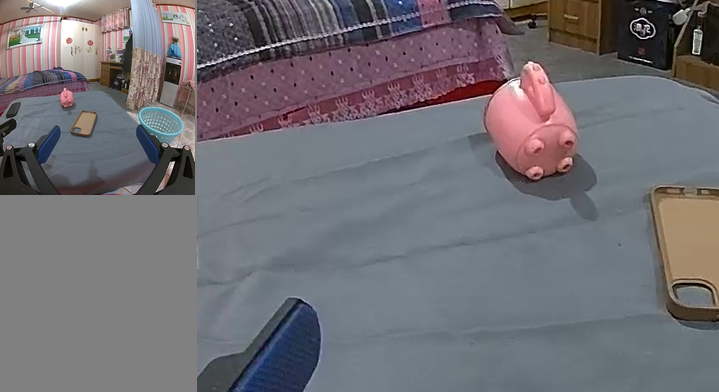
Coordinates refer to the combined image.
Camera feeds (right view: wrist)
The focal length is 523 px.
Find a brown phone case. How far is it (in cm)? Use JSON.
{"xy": [709, 252], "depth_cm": 36.8}
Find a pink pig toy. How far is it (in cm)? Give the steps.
Pixel: (534, 136)
Endpoints: (502, 85), (561, 173)
Size in the image = √((561 - 502)² + (173 - 85)²) = 106 px
Real size ≈ 9.5 cm
Distance from the camera = focal length × real size / size in the image = 523 × 9.5 / 106 = 46.9 cm
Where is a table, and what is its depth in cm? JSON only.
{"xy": [446, 381], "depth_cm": 27.0}
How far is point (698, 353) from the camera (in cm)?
28.4
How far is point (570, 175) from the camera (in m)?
0.473
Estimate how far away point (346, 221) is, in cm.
40.3
